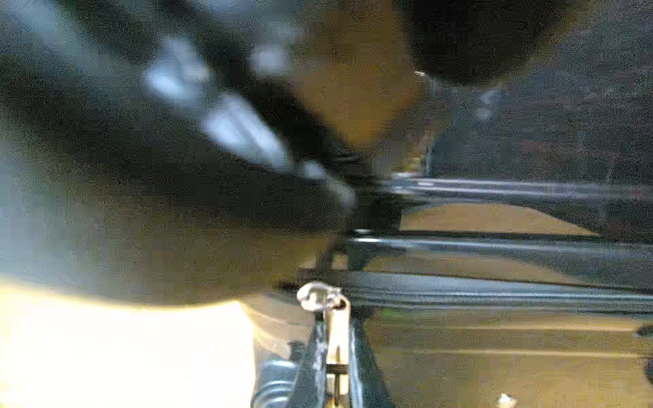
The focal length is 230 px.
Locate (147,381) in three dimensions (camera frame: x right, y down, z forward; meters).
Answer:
(-0.158, 0.146, 0.199)

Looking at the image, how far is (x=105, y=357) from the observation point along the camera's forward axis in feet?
0.712

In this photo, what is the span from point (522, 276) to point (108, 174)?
4.88 inches

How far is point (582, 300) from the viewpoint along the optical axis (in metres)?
0.080

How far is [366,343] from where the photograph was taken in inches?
3.15

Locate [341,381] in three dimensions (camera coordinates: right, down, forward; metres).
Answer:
(0.004, 0.053, 0.073)

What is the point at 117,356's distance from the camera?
21.8 centimetres

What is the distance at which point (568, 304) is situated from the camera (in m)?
0.080

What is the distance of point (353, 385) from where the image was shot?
64 mm

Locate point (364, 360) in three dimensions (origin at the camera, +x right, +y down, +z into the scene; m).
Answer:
(0.012, 0.047, 0.073)

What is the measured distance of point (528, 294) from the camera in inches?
3.16

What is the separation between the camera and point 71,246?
0.131ft

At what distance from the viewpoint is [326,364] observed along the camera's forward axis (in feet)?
0.247
